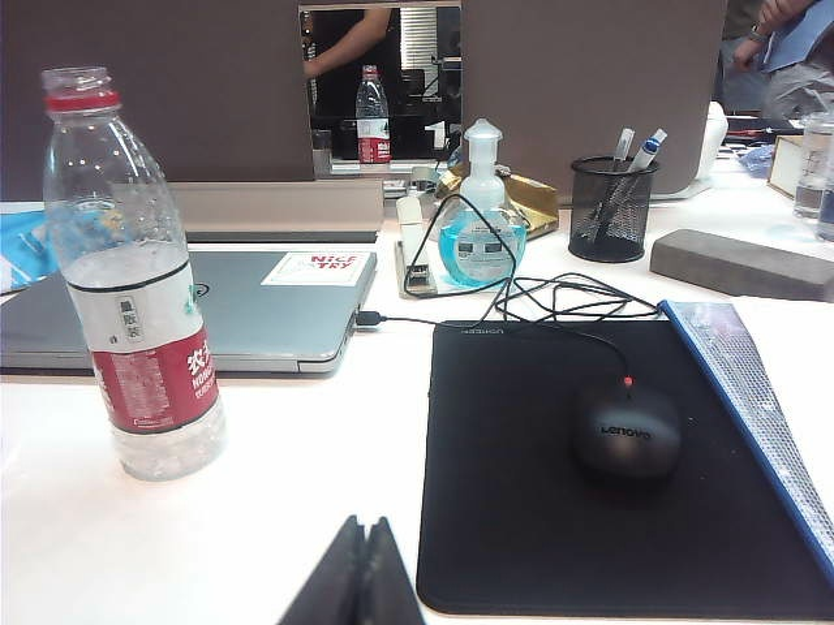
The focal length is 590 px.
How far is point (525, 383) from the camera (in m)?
0.433
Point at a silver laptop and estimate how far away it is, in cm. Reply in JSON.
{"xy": [279, 309], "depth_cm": 51.3}
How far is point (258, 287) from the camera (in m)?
0.559
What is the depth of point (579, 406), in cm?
36.6
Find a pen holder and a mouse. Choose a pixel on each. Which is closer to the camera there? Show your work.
Pen holder: at (609, 214), depth ≈ 63.5 cm
Mouse: at (627, 423), depth ≈ 34.0 cm
Comparison: 34.0 < 63.5
Answer: mouse
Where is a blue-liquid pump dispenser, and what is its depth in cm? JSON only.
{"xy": [476, 259], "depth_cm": 57.8}
